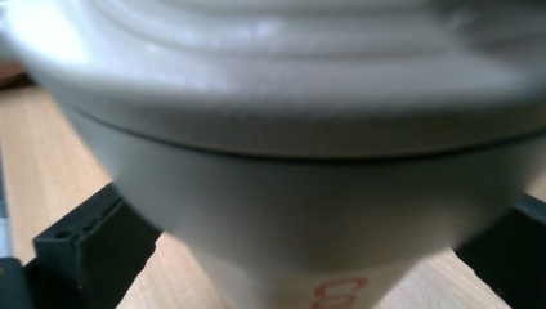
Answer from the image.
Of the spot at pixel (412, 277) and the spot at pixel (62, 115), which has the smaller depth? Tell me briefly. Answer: The spot at pixel (412, 277), I think.
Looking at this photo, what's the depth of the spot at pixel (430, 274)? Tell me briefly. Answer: Roughly 14.4 cm from the viewpoint.
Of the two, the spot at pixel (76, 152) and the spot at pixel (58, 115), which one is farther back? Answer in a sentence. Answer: The spot at pixel (58, 115) is more distant.
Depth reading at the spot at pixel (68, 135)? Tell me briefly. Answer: Roughly 23.2 cm from the viewpoint.
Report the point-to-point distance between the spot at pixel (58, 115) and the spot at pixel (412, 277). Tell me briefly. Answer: About 30.5 cm apart.
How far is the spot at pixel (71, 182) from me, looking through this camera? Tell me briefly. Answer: Approximately 19.6 cm.
